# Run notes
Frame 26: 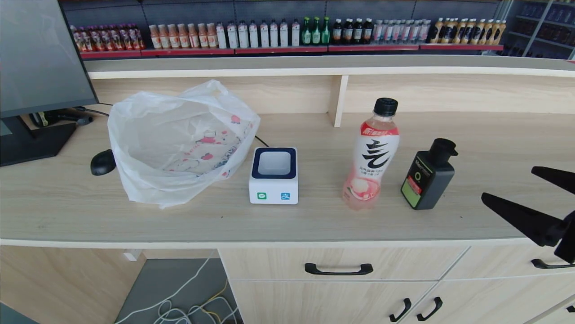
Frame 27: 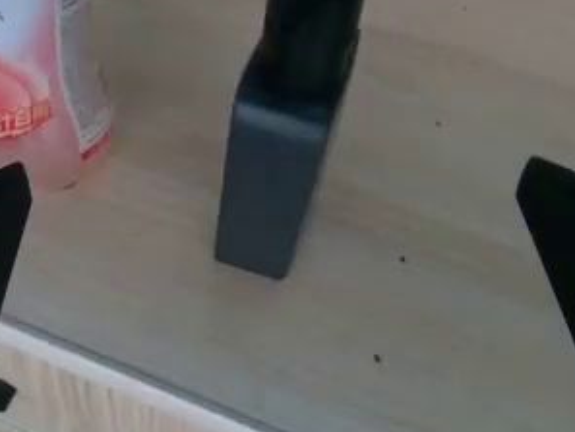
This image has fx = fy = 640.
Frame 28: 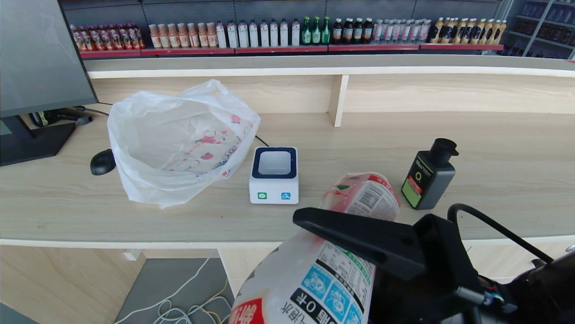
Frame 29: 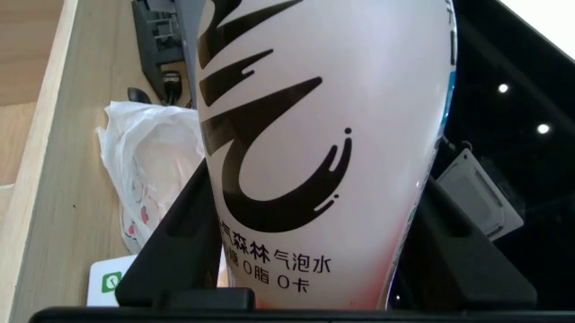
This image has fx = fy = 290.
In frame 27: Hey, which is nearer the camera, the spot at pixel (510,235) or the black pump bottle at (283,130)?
The black pump bottle at (283,130)
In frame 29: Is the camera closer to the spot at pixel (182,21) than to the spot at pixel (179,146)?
No
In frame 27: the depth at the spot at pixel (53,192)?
327 mm
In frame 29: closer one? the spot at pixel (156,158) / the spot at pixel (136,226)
The spot at pixel (136,226)
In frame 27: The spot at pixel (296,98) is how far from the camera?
236 mm
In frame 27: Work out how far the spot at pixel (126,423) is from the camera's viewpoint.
320 mm
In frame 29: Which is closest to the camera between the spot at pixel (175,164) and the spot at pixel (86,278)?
The spot at pixel (86,278)
